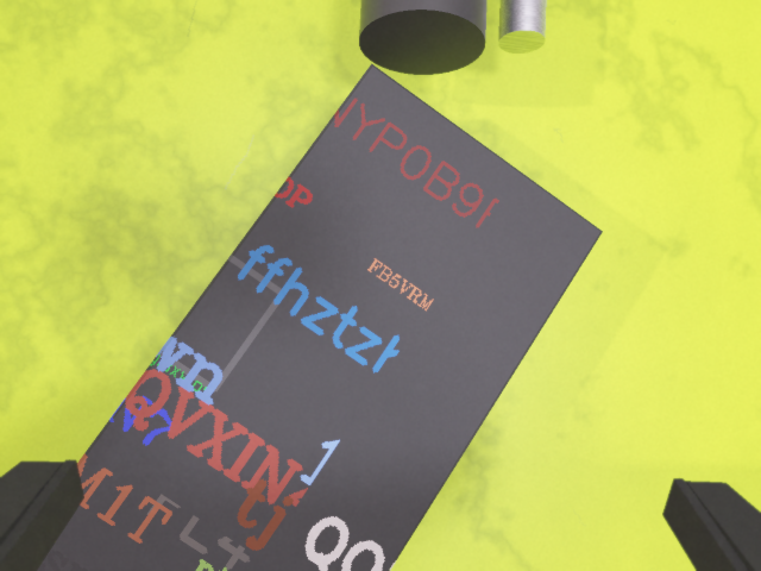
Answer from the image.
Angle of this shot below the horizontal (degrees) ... 81
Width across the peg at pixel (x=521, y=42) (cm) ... 1.2
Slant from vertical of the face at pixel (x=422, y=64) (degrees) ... 0
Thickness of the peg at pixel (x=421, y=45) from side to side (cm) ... 3.0
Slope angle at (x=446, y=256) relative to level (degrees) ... 0
